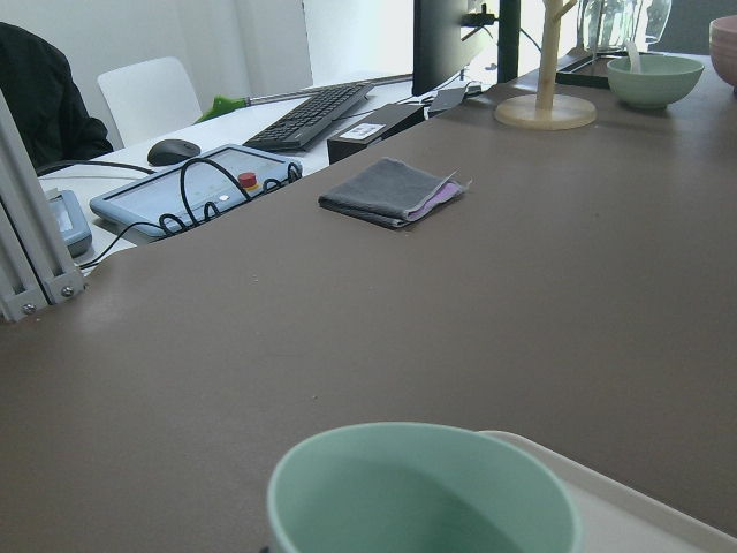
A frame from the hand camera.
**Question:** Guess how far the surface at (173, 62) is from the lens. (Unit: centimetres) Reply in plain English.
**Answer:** The distance from the camera to the surface at (173, 62) is 200.5 cm.

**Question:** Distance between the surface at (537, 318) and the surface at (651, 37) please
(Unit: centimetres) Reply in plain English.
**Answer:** Taking depth into account, the surface at (537, 318) and the surface at (651, 37) are 97.1 cm apart.

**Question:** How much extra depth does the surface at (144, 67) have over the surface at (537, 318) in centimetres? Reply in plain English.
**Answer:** The camera's distance to the surface at (144, 67) is greater than its distance to the surface at (537, 318) by 151.1 cm.

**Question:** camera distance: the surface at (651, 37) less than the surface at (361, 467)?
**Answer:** No

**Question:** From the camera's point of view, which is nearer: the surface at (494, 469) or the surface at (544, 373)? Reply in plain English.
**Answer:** Between the surface at (544, 373) and the surface at (494, 469), the nearer to the camera turns out to be the surface at (494, 469).

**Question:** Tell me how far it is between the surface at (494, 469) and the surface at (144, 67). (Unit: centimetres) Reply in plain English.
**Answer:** The real-world distance between the surface at (494, 469) and the surface at (144, 67) is approximately 211.0 cm.

